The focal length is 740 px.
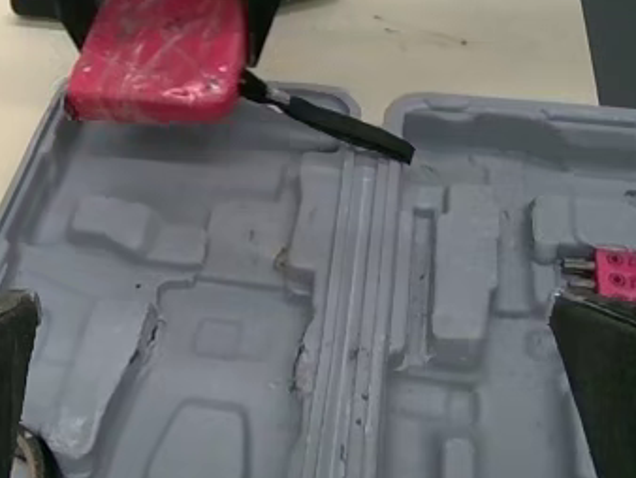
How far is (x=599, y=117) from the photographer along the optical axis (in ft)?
0.888

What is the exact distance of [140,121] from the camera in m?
0.241

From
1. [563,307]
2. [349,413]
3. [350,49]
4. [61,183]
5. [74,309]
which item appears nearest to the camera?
[563,307]

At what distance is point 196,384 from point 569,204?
13.4cm

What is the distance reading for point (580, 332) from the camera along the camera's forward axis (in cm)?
9.8

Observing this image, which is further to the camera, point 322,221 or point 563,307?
point 322,221

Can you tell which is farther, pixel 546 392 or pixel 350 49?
pixel 350 49

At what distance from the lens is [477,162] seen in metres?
0.279

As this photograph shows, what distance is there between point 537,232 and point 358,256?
59mm

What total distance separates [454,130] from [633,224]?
6.9 cm

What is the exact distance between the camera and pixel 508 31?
0.342m

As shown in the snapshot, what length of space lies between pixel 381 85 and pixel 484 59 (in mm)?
48

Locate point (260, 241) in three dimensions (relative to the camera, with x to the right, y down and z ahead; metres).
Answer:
(-0.020, 0.001, 0.255)

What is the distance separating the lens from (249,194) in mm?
268

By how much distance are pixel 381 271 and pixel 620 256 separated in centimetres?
7.4

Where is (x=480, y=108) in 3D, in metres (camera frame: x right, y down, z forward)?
(0.058, -0.047, 0.276)

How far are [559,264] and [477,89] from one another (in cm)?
10.1

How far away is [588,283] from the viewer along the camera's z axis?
23.9cm

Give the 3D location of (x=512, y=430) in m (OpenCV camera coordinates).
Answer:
(0.055, 0.054, 0.218)

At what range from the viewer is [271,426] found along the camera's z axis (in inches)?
8.57

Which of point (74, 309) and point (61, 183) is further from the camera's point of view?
point (61, 183)

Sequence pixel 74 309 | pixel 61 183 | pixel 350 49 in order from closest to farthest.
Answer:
pixel 74 309 < pixel 61 183 < pixel 350 49

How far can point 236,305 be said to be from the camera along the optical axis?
0.242 m
